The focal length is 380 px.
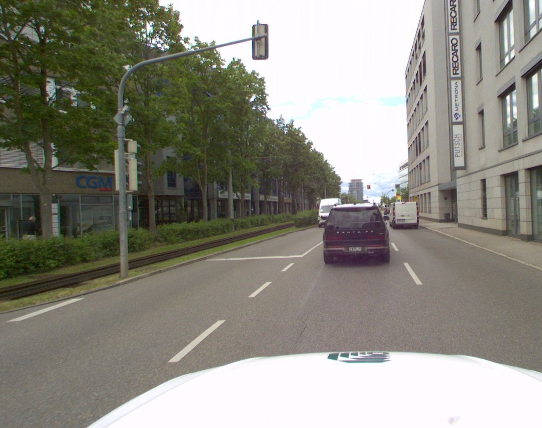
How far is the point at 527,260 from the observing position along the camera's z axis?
8793 millimetres

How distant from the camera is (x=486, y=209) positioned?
18.1m

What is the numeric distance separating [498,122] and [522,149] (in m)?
3.08

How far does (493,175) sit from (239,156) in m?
21.3

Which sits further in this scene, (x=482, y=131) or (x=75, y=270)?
(x=482, y=131)

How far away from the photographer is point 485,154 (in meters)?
17.2

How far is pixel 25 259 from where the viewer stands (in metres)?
13.6

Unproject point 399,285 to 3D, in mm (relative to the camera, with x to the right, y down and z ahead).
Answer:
(2506, 1388, 6977)

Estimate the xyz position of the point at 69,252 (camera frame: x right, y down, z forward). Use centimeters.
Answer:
(-668, 132, 1492)

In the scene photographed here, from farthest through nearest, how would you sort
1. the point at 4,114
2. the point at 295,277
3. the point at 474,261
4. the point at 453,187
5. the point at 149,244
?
the point at 453,187 > the point at 149,244 > the point at 4,114 > the point at 474,261 > the point at 295,277

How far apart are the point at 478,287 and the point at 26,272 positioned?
13.5 m

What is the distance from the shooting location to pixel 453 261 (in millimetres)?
9567

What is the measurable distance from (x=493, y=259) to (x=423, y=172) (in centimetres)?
3139

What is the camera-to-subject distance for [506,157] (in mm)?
14497

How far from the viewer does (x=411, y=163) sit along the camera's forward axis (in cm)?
4894

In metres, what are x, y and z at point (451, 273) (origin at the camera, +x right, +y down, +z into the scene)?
(4.08, 1.35, 7.90)

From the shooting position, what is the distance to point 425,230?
2354 centimetres

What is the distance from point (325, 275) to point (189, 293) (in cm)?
295

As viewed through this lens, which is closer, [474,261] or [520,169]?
[474,261]

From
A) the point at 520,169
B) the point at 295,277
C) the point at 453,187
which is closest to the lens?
the point at 295,277

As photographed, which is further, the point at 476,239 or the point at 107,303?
the point at 476,239

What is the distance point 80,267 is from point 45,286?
378 centimetres

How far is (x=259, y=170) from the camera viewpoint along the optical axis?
41283 mm
